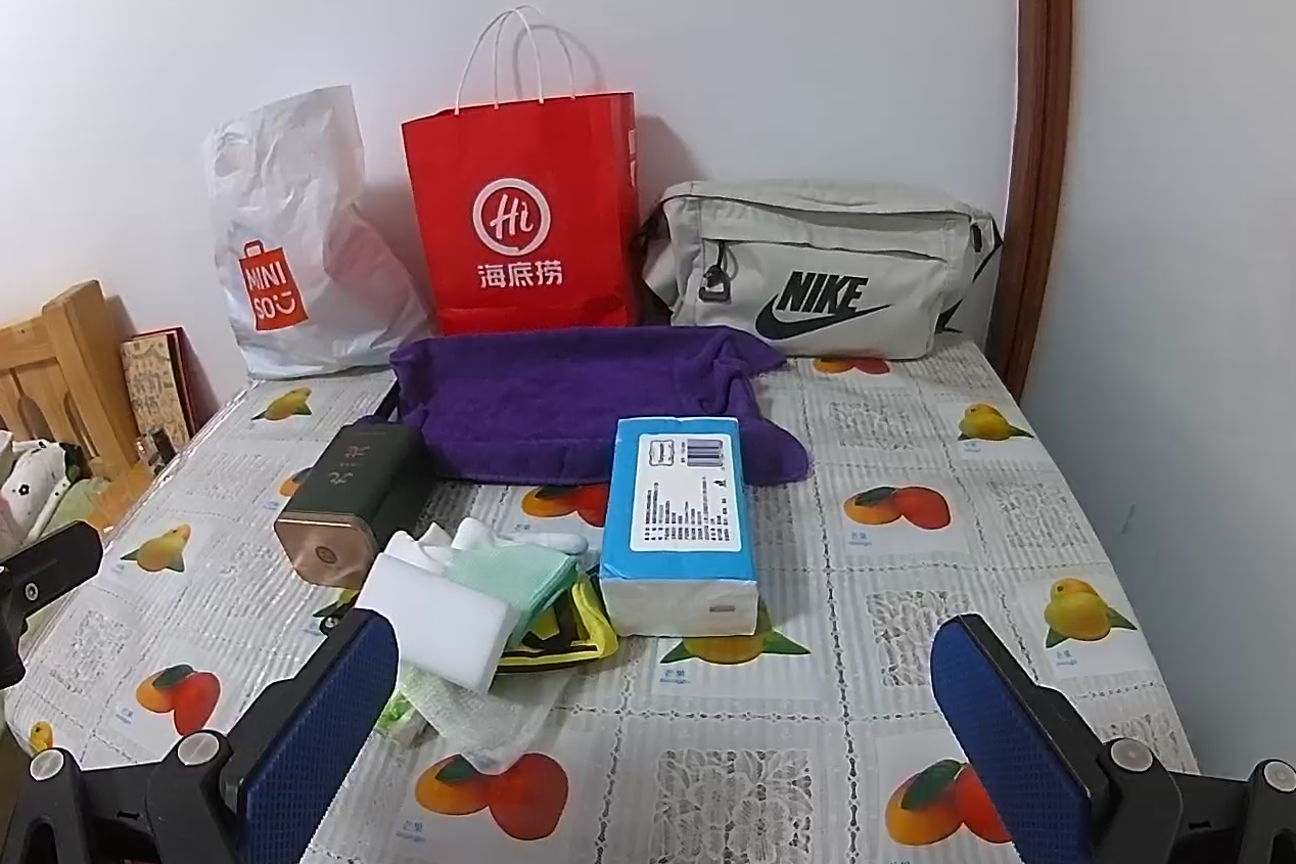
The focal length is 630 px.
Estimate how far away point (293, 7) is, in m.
0.566
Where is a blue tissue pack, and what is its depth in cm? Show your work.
Location: (678, 549)
Edges: (604, 527), (749, 527)
Span in the image = 749 - 604 = 145 px
True span ~ 8.7 cm
Distance from the camera = focal length * true span / span in the image = 630 * 8.7 / 145 = 37.8 cm
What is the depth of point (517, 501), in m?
0.481
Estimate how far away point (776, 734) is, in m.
0.310
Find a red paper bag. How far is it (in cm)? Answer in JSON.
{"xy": [524, 189], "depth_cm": 59.7}
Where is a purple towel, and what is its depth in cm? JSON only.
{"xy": [529, 406], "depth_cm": 59.0}
